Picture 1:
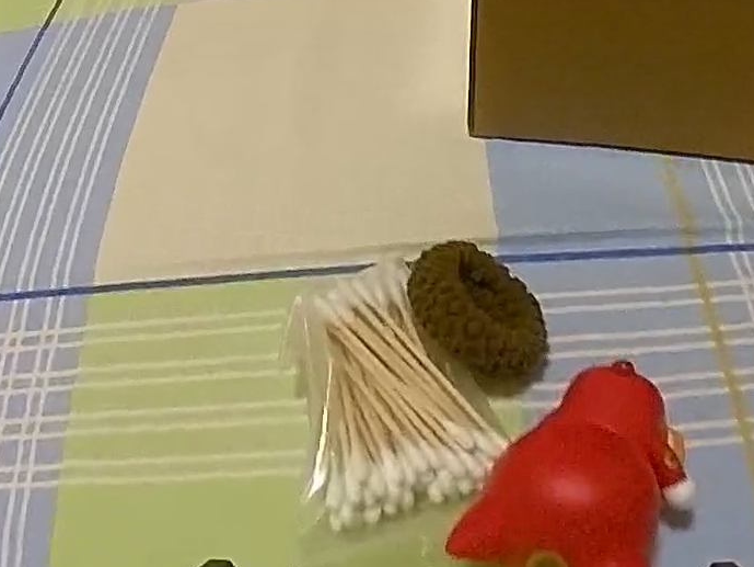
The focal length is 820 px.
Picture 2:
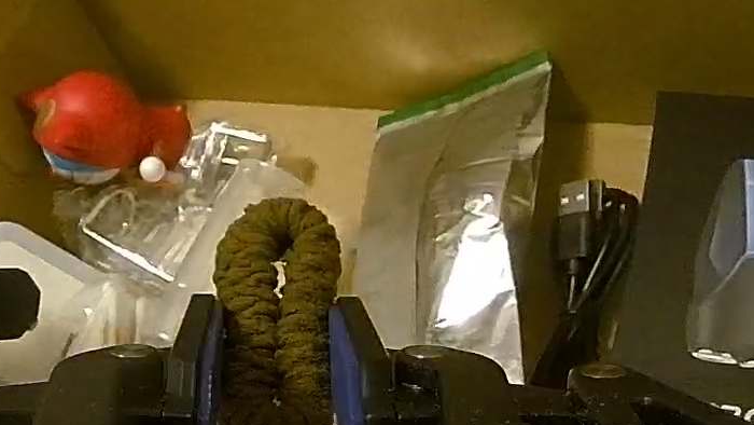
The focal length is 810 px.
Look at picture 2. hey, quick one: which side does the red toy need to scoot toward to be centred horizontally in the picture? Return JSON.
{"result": "right"}
